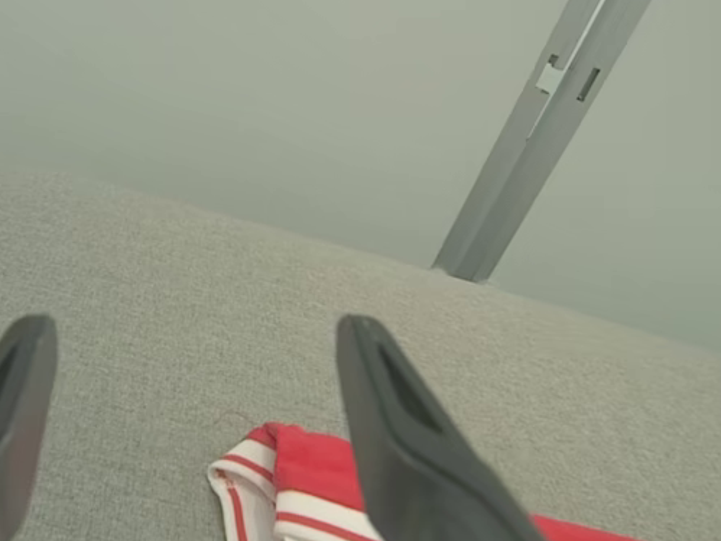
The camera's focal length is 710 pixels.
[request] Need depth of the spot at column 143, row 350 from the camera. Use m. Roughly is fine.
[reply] 0.33
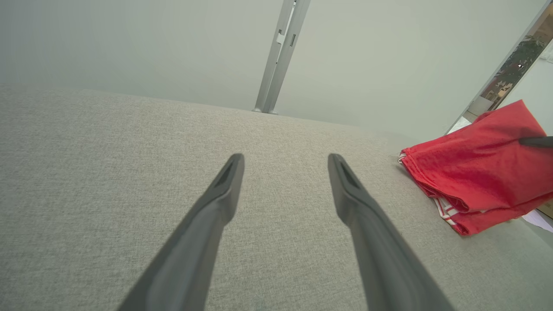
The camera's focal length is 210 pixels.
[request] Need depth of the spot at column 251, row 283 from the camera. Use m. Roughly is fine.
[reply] 0.17
